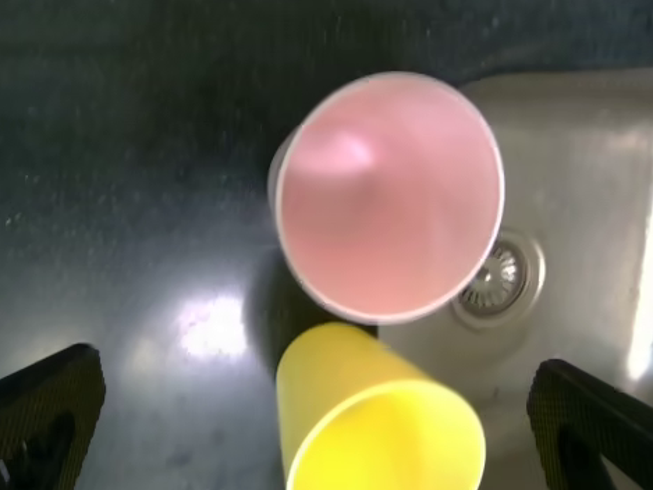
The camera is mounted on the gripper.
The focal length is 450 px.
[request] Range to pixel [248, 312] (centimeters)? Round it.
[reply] 23 centimeters or so.
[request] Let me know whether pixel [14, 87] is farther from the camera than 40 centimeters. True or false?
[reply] false
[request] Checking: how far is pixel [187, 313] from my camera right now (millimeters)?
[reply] About 220 millimeters from the camera.
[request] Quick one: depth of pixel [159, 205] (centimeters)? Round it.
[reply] Looks like 21 centimeters.
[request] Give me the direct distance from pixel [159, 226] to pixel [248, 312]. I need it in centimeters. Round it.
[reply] Just about 6 centimeters.
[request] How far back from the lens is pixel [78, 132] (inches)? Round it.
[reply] It's roughly 8 inches from the lens.
